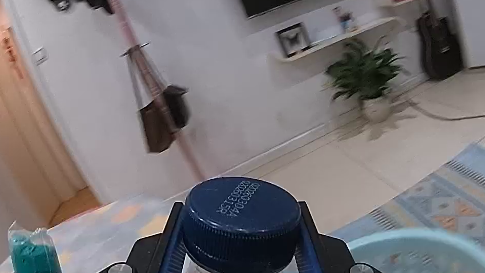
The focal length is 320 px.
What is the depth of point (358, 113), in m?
2.098
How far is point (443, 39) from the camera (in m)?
2.009
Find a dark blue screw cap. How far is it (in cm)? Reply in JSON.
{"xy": [240, 225], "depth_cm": 9.1}
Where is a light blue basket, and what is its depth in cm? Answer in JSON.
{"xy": [425, 260], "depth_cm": 31.6}
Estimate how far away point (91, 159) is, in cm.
186.0
